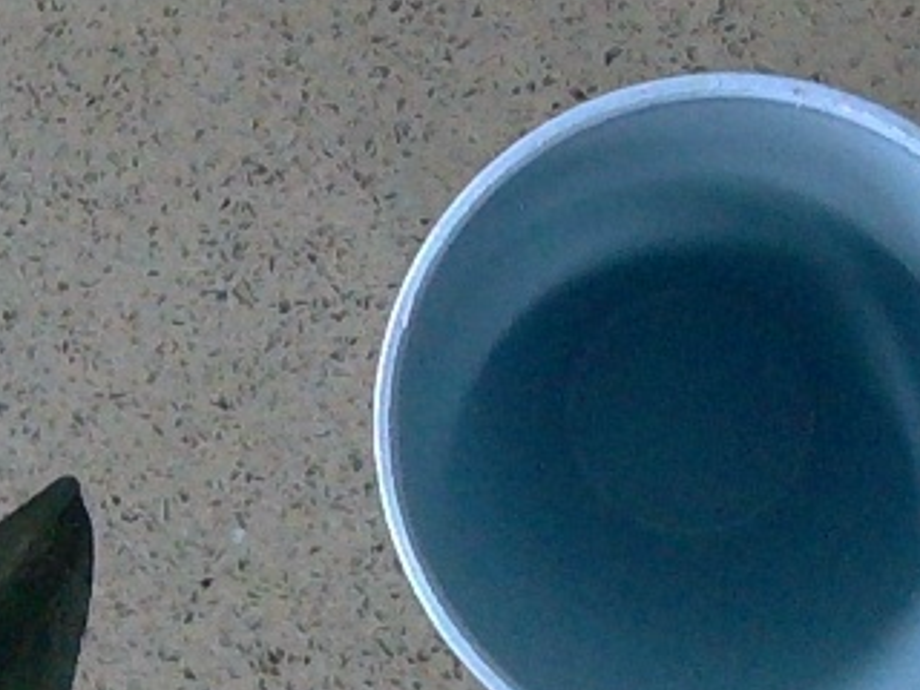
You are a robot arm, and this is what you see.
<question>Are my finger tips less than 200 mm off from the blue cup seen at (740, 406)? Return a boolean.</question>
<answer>True</answer>
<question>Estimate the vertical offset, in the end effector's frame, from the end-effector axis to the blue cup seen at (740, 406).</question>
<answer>Down by 64 mm</answer>
